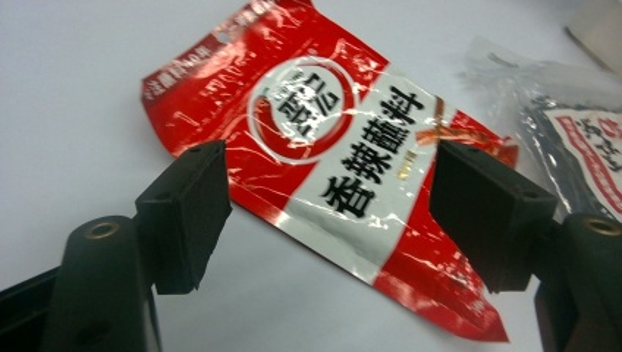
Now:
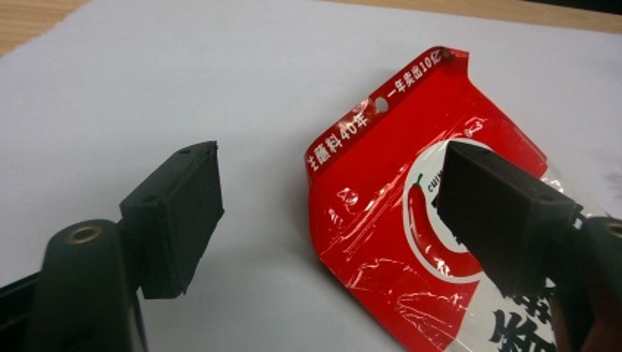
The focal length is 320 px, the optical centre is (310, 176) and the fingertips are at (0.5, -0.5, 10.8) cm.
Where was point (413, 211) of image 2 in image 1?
[258, 116]
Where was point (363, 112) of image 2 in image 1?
[204, 45]
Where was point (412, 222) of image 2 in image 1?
[258, 124]
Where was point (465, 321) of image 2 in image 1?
[302, 187]
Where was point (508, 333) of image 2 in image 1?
[337, 190]
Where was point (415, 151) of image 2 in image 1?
[262, 72]
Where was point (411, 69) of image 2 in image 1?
[251, 6]
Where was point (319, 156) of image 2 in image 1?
[163, 81]
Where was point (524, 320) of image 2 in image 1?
[353, 180]
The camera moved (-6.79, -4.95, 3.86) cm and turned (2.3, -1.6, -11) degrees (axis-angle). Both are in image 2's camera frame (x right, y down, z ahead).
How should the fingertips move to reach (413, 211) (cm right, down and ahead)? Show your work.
Same point in image 1: (258, 116)
Lens distortion: small
Without the rotation = (258, 116) rotated by (-2.3, 1.6, 11) degrees = (278, 121)
Disparity in x = 278 - 413 = -135 px
Pixels from centre = 278 - 310 = -32 px
Depth = (focal length * move right - pixels from centre * move ahead) / disparity = (320 * (-6.79) - (-32) * 3.86) / (-135) = (-2172.8 - (-123.52)) / (-135) = -2049.28 / (-135) = 15.2 cm
Right of the camera = (x - centre x) * depth / focal length = (413 - 310) * 15.2 / 320 = 4.9 cm
Down from the camera = (y - centre y) * depth / focal length = (211 - 176) * 15.2 / 320 = 1.7 cm
Offset = (right, down, depth) - fingertips = (4.9, 1.7, 15.2) - (0.5, -0.5, 10.8) = (4.4, 2.2, 4.4) cm
If I closed now, would that point be between the fingertips? no
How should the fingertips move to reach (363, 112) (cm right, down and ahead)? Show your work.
Same point in image 1: (204, 45)
Lens distortion: small
Without the rotation = (204, 45) rotated by (-2.3, 1.6, 11) degrees = (240, 44)
Disparity in x = 240 - 363 = -123 px
Pixels from centre = 240 - 310 = -70 px
Depth = (focal length * move right - pixels from centre * move ahead) / disparity = (320 * (-6.79) - (-70) * 3.86) / (-123) = (-2172.8 - (-270.2)) / (-123) = -1902.6 / (-123) = 15.5 cm
Right of the camera = (x - centre x) * depth / focal length = (363 - 310) * 15.5 / 320 = 2.6 cm
Down from the camera = (y - centre y) * depth / focal length = (112 - 176) * 15.5 / 320 = -3.1 cm
Offset = (right, down, depth) - fingertips = (2.6, -3.1, 15.5) - (0.5, -0.5, 10.8) = (2.1, -2.6, 4.7) cm
If I closed now, would that point be between the fingertips? no
